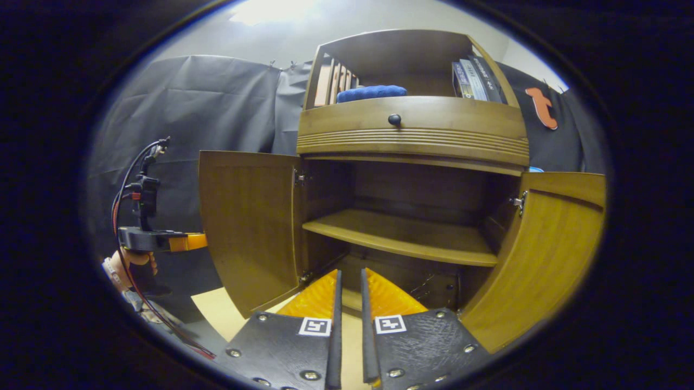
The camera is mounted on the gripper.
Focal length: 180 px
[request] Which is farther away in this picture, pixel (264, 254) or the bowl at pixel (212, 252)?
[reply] I can't answer that: there isn't a bowl in the photo.
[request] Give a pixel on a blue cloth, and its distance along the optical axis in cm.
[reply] (372, 93), 31.6 cm
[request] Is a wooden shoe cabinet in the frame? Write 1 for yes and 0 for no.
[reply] 1
